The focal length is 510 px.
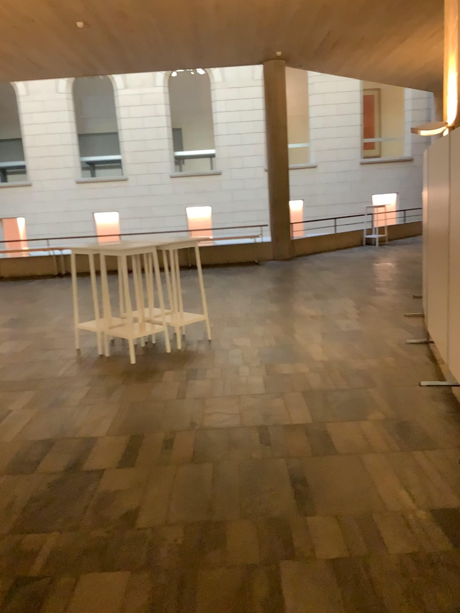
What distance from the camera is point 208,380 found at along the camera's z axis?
4.46m

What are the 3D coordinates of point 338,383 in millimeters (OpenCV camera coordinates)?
(896, 687, 4211)

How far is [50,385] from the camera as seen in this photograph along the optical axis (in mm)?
4551

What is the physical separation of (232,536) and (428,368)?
2635 millimetres

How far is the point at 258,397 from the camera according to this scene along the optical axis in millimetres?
4023

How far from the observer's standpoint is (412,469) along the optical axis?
9.34 feet

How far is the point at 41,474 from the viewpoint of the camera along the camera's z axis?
3.04 meters

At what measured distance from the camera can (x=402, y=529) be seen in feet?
7.71

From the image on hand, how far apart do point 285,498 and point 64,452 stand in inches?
58.7

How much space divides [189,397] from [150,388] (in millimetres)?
435

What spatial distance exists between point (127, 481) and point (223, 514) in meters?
0.65

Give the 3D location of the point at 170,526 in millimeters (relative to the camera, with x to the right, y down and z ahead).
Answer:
(-284, 1098, 2471)

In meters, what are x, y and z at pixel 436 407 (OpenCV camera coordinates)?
(1.46, 0.76, 3.61)

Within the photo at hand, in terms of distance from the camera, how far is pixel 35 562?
2.28 m

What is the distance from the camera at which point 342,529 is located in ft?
7.79

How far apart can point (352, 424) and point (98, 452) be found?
168 centimetres

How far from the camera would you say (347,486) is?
2.72m
